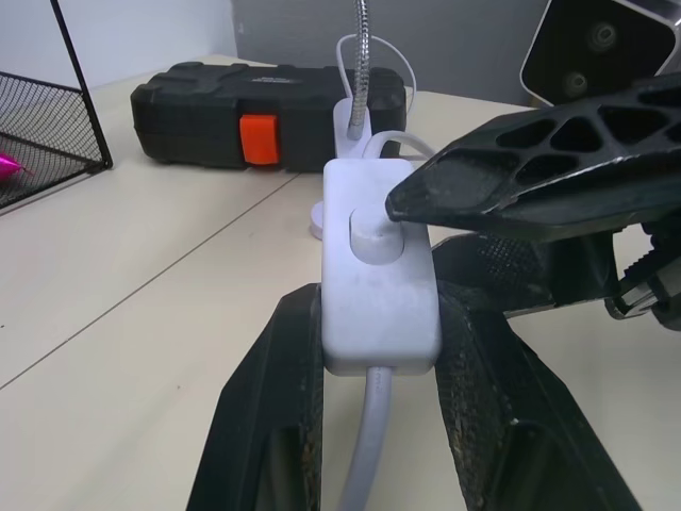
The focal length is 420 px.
(1) Give me the range from the camera to the small white switch located at 378,266. I need it in millimeters. A rough figure will do. Don't use digits.
Solution: eighty-four millimetres
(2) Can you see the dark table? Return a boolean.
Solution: false
(3) please estimate depth for pixel 275,390
I need it in millimeters. A rough figure will do. Don't use digits.
Solution: sixty-three millimetres
(4) What is the depth value of pixel 529,254? I need it in millimeters. A rough figure will do. Don't use digits.
Solution: one hundred thirty millimetres
